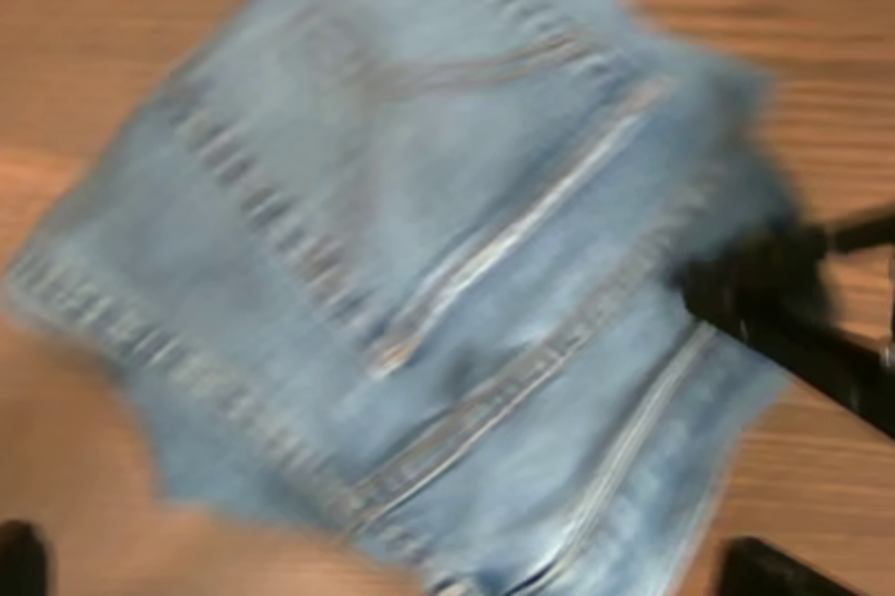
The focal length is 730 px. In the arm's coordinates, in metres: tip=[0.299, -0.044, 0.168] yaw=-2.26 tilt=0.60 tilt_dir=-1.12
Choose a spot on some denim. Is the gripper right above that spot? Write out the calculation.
Denim: at (362, 251)
Spot straight below the gripper: (250, 435)
Error right in the picture: about 0.040 m
Error up in the picture: about 0.069 m
Picture right, in the arm's axes = (cos(yaw), sin(yaw)) = (cos(-2.26), sin(-2.26)) = (-0.636, -0.772)
Picture up, in the arm's axes = (-sin(yaw), cos(yaw)) = (0.772, -0.636)
Move = error right * picture right + error up * picture up = 0.040 * (-0.636, -0.772) + 0.069 * (0.772, -0.636) = (0.028, -0.075) m
Target = tip + move = (0.299, -0.044) + (0.028, -0.075) = (0.327, -0.119) m
Distance to move = sqrt(0.028^2 + (-0.075)^2) = 0.080 m
Lined up (within 0.02 m)? 0.080 >= 0.02, so no
